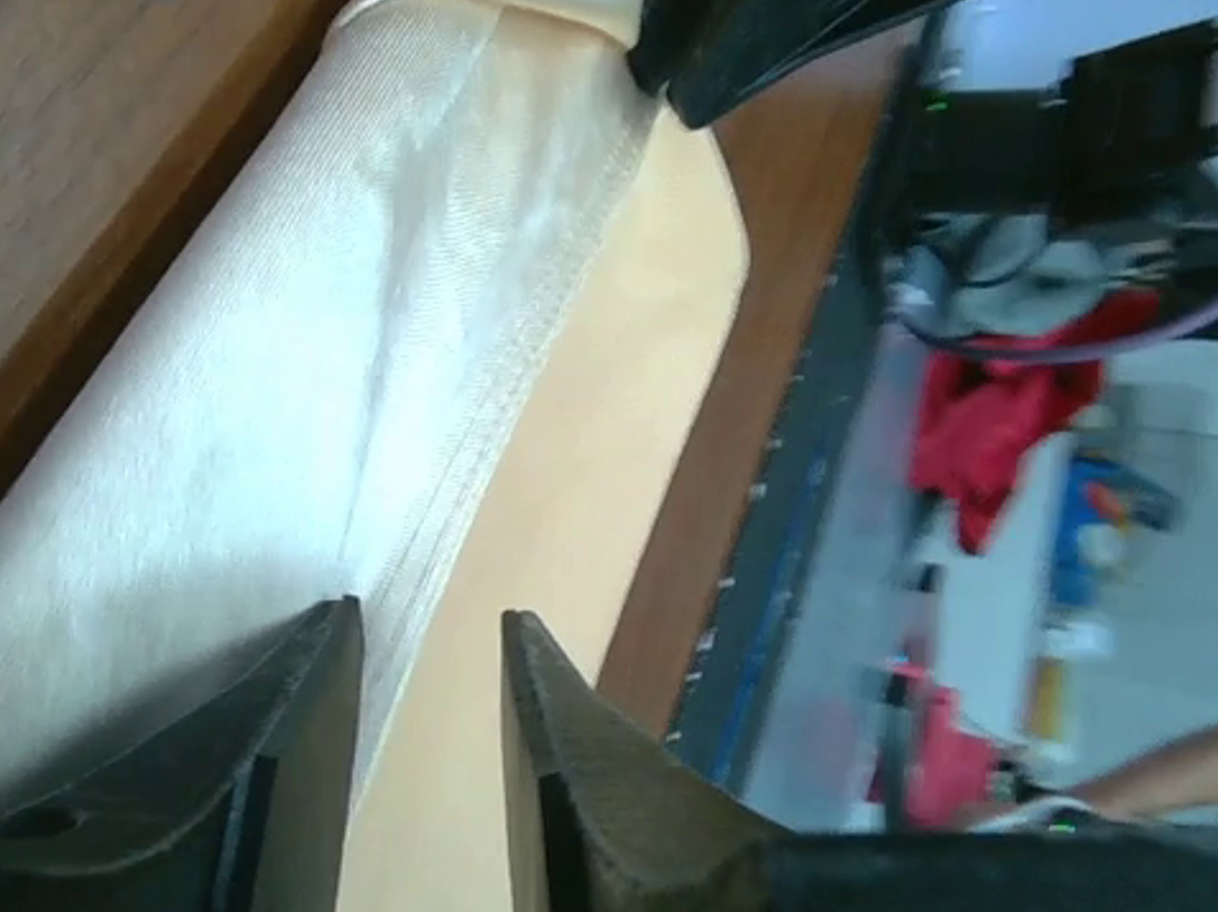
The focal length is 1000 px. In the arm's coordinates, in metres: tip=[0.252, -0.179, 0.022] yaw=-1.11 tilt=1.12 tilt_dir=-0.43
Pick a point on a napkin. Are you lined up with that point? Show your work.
Napkin: pixel (287, 381)
Spot straight below the gripper: (375, 616)
Gap right in the picture: about -0.017 m
Gap up in the picture: about 0.038 m
Picture right, in the arm's axes = (cos(yaw), sin(yaw)) = (cos(-1.11), sin(-1.11)) = (0.445, -0.896)
Picture up, in the arm's axes = (-sin(yaw), cos(yaw)) = (0.896, 0.445)
Move = gap right * picture right + gap up * picture up = -0.017 * (0.445, -0.896) + 0.038 * (0.896, 0.445) = (0.026, 0.032) m
Goal = tip + move = (0.252, -0.179) + (0.026, 0.032) = (0.278, -0.147) m
Distance to move = sqrt(0.026^2 + 0.032^2) = 0.041 m
Lined up (within 0.02 m)? 0.041 >= 0.02, so no
